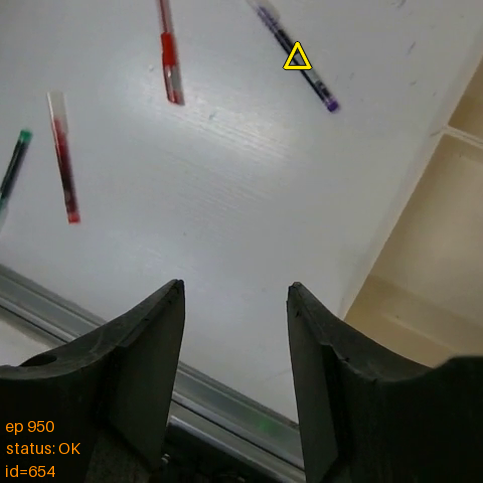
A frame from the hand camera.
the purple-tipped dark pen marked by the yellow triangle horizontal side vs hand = right
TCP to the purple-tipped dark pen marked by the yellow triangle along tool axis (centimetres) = 26.9
